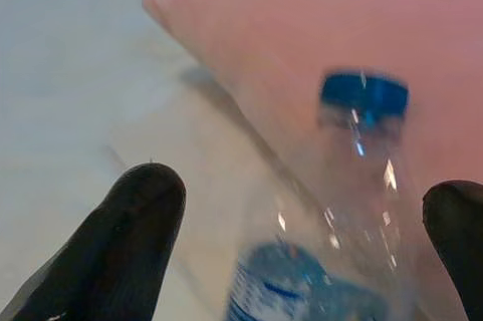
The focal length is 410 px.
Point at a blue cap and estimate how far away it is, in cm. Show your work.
Location: (376, 95)
Edges: (360, 117), (369, 72)
Span in pixels = √((369 − 360)² + (117 − 72)²) = 46 px
Physical span ≈ 1.6 cm
Distance from the camera = focal length × physical span / span in pixels = 410 × 1.6 / 46 = 14.3 cm
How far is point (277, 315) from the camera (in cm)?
12.0
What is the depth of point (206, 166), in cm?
29.2
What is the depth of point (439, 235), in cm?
9.7
